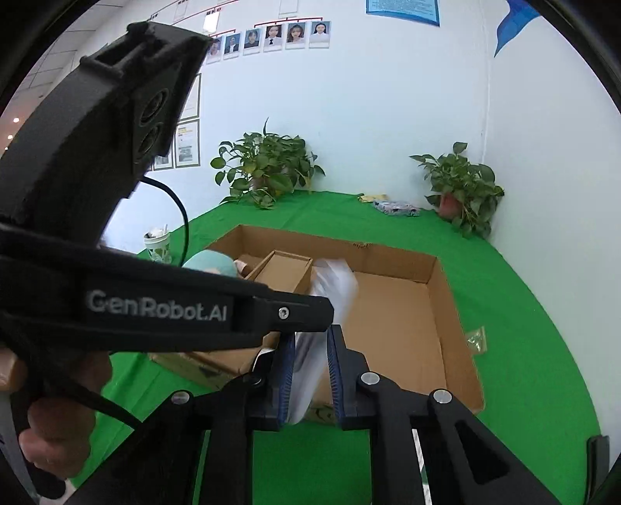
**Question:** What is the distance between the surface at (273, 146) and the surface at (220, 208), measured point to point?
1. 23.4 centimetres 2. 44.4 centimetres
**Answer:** 2. 44.4 centimetres

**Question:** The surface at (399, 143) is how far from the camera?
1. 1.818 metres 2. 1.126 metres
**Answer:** 2. 1.126 metres

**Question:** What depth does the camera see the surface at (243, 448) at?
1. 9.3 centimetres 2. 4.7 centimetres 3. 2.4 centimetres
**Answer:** 2. 4.7 centimetres

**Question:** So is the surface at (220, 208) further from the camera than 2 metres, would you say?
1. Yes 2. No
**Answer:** 2. No

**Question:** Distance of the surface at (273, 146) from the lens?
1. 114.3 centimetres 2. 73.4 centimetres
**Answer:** 1. 114.3 centimetres

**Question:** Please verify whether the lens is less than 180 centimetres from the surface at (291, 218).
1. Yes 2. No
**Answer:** 1. Yes

